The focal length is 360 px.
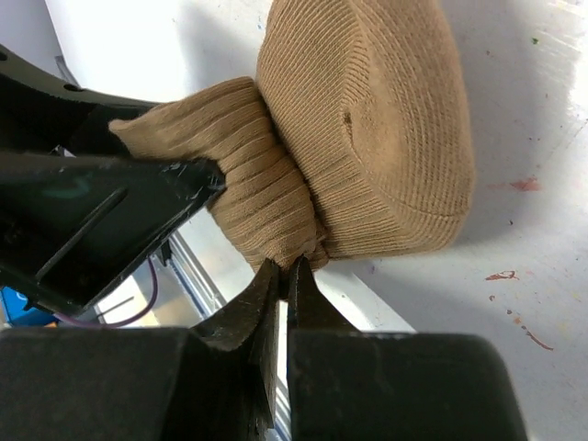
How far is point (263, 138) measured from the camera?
0.13 meters

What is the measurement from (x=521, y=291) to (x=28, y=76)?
209 millimetres

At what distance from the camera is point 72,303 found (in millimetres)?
143

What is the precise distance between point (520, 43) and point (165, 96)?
22.6cm

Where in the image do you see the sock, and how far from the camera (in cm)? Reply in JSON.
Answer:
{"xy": [367, 119], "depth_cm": 9.2}

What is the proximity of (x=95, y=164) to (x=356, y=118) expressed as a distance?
0.09 m

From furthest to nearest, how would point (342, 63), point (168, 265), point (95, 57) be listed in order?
1. point (168, 265)
2. point (95, 57)
3. point (342, 63)

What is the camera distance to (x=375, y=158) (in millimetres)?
95

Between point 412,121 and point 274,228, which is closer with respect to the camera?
point 412,121

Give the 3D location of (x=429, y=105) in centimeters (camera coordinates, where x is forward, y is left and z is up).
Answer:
(7.4, -2.6, 2.3)

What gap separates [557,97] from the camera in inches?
2.79

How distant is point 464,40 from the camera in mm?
80

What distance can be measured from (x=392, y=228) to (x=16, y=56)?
0.19 meters

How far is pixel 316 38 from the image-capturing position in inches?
3.85

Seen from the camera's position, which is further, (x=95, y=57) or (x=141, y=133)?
(x=95, y=57)

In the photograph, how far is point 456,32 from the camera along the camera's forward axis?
8.1 centimetres

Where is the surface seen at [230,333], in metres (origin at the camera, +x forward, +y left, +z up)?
(0.072, 0.014, -0.023)

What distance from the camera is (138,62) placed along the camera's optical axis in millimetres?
263
